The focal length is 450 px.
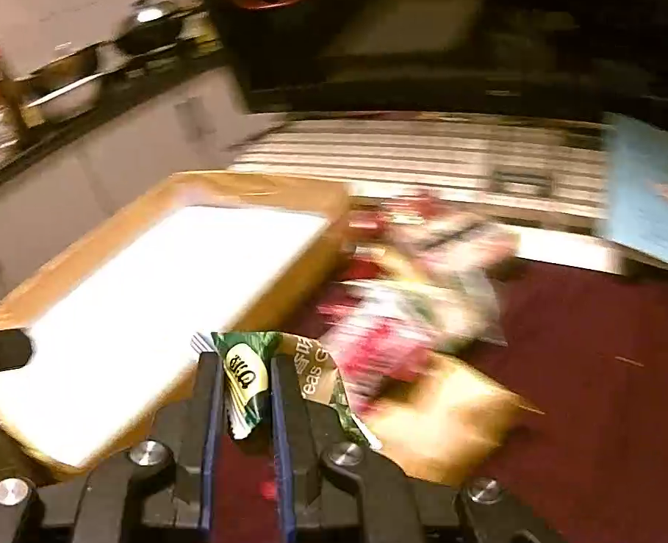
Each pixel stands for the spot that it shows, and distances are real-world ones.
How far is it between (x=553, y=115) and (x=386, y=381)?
1.048 ft

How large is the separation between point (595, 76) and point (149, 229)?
0.473 meters

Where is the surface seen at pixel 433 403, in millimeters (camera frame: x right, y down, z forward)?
(47, 60, 202)

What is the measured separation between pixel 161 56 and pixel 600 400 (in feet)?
5.063

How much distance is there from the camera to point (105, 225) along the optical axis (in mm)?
409

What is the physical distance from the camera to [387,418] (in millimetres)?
212

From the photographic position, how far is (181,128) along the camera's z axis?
1.239m

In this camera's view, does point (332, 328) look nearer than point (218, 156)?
Yes

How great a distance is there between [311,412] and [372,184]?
317 millimetres

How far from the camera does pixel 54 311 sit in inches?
14.34

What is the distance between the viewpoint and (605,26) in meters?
0.297

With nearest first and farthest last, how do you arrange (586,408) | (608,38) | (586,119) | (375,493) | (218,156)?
(375,493), (586,408), (608,38), (586,119), (218,156)

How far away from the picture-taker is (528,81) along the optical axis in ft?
1.238

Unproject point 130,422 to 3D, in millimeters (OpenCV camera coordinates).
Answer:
(-101, 79, 207)

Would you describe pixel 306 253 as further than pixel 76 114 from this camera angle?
No

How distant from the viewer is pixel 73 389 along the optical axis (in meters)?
0.279

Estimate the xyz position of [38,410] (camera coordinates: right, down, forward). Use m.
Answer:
(-0.207, 0.105, 0.265)

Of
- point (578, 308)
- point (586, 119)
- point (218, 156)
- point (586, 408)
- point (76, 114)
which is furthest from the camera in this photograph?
point (218, 156)

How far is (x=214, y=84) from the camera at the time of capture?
51.19 inches

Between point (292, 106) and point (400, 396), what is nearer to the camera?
point (400, 396)

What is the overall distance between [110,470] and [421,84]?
45.2 cm

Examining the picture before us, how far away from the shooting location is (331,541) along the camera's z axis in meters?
0.069

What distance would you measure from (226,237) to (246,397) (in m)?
0.318
